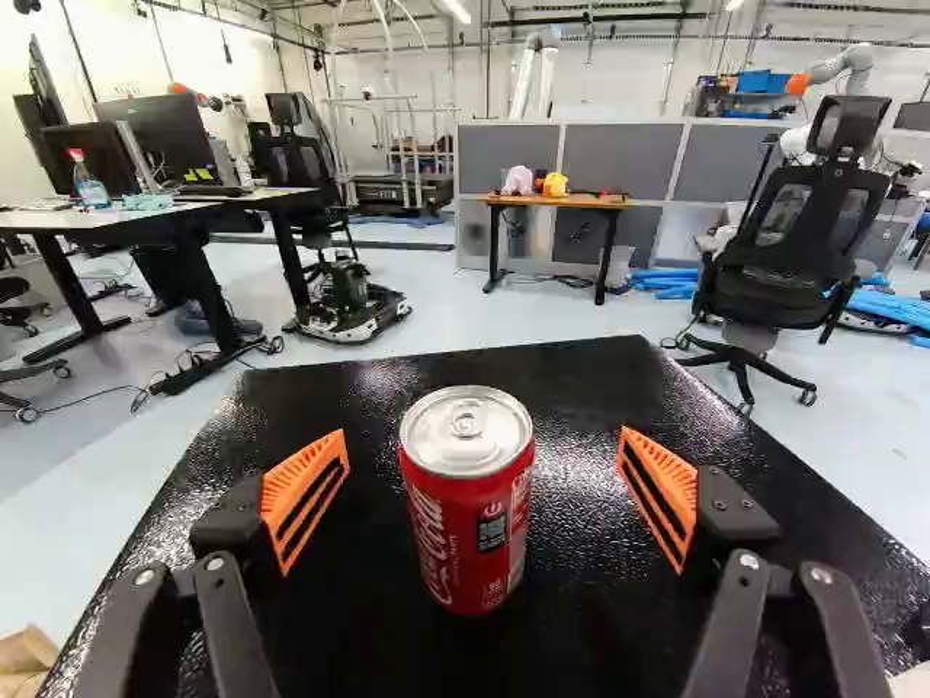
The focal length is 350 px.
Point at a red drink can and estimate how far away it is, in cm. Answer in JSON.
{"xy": [470, 500], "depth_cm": 12.9}
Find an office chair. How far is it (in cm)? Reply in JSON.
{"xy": [785, 239], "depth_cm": 131.7}
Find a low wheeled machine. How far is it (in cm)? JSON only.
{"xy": [346, 301], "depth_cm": 210.6}
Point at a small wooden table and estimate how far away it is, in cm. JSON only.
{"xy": [560, 199], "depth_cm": 231.3}
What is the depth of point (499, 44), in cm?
568.2
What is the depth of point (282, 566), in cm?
12.5
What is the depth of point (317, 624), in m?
0.173
